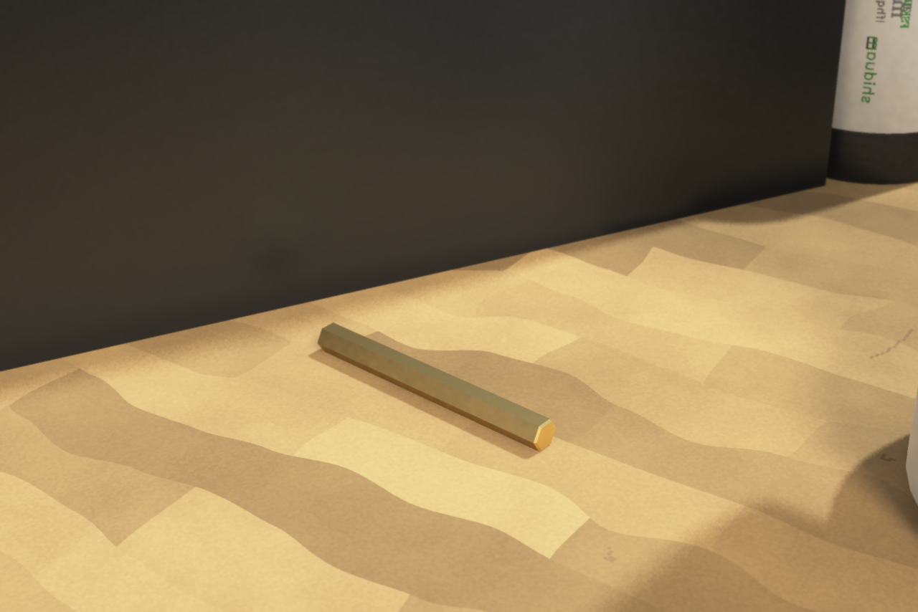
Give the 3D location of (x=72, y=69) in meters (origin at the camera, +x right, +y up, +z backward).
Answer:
(-0.078, 0.048, -0.260)

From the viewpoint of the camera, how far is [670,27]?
1.023 ft

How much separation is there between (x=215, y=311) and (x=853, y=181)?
0.178 m

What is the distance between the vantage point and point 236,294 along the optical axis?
297mm

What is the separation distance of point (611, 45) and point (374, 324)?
88mm

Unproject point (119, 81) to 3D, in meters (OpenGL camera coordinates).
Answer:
(-0.070, 0.046, -0.265)

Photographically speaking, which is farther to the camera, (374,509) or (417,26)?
(417,26)

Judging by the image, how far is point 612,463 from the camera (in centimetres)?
24.5

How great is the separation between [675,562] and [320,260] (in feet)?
0.396

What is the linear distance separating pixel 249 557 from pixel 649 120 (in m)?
0.157

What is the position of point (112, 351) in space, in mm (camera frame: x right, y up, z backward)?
(-78, -10, -288)

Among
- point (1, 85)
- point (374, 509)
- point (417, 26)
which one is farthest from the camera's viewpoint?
point (417, 26)

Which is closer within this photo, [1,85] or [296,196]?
[1,85]

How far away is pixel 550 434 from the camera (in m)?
0.249

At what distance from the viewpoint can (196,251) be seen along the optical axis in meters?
0.288

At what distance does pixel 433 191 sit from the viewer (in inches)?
12.04

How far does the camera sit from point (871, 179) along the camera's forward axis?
0.353 meters

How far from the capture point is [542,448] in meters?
0.249

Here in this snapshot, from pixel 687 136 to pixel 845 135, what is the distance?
0.052 meters

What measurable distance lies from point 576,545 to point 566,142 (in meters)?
0.122

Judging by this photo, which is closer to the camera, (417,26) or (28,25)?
(28,25)

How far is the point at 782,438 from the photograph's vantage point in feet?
0.820

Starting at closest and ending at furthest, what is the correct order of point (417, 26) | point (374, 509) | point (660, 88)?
1. point (374, 509)
2. point (417, 26)
3. point (660, 88)
